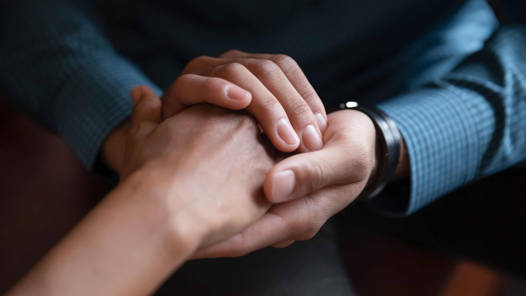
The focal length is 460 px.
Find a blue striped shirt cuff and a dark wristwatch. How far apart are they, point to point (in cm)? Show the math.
Blue striped shirt cuff: pixel (436, 142), depth ≈ 32.7 cm
Dark wristwatch: pixel (382, 148), depth ≈ 30.3 cm
Offset across the image ≈ 4.5 cm
Depth offset = 32.7 - 30.3 = 2.4 cm
Total distance = √(offset across the image² + depth offset²) = √(4.5² + 2.4²) = 5.1 cm
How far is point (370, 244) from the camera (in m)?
0.319
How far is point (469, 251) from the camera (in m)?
0.327
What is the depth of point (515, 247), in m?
0.312
